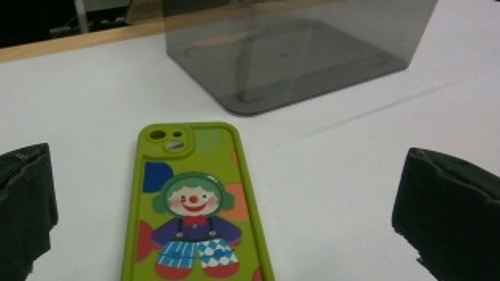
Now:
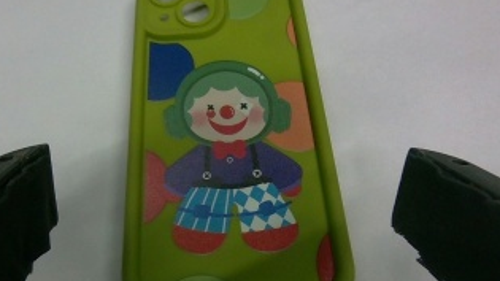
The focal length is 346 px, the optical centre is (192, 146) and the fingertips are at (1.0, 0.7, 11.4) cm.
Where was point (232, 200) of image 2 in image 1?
[196, 248]
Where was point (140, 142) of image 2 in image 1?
[136, 215]
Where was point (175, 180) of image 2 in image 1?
[158, 237]
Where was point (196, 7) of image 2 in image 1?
[175, 143]
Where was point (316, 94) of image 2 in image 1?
[250, 190]
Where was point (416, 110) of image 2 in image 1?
[315, 203]
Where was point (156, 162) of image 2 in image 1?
[146, 227]
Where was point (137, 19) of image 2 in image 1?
[138, 149]
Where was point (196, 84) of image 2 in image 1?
[174, 184]
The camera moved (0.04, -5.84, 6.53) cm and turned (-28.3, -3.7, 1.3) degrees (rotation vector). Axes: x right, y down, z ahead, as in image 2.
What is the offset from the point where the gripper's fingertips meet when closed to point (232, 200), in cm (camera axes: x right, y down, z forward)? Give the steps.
Match in image 1: (196, 248)
Lens distortion: small
Corrected for the turn = (196, 248) rotated by (28.3, 3.7, -1.3) degrees = (219, 73)
Parallax in y = 73 - 200 = -127 px
Pixels from centre = 73 - 146 = -73 px
Depth = (focal length × move down - pixels from centre × move ahead) / parallax = (346 × (-5.84) - (-73) × 6.53) / (-127) = (-2020.64 - (-476.69)) / (-127) = -1543.95 / (-127) = 12.2 cm
Right of the camera = (x - centre x) × depth / focal length = (232 - 192) × 12.2 / 346 = 1.4 cm
Down from the camera = (y - centre y) × depth / focal length = (200 - 146) × 12.2 / 346 = 1.9 cm
Offset = (right, down, depth) - fingertips = (1.4, 1.9, 12.2) - (1.0, 0.7, 11.4) = (0.4, 1.2, 0.8) cm
Would closing now pinch that exact spot? maybe
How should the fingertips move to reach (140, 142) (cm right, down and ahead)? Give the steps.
Match in image 1: (136, 215)
Lens distortion: small
Corrected for the turn = (136, 215) rotated by (28.3, 3.7, -1.3) degrees = (158, 41)
Parallax in y = 41 - 142 = -101 px
Pixels from centre = 41 - 146 = -105 px
Depth = (focal length × move down - pixels from centre × move ahead) / parallax = (346 × (-5.84) - (-105) × 6.53) / (-101) = (-2020.64 - (-685.65)) / (-101) = -1334.99 / (-101) = 13.2 cm
Right of the camera = (x - centre x) × depth / focal length = (140 - 192) × 13.2 / 346 = -2.0 cm
Down from the camera = (y - centre y) × depth / focal length = (142 - 146) × 13.2 / 346 = -0.2 cm
Offset = (right, down, depth) - fingertips = (-2.0, -0.2, 13.2) - (1.0, 0.7, 11.4) = (-3.0, -0.9, 1.8) cm
Would closing now pinch that exact spot? no
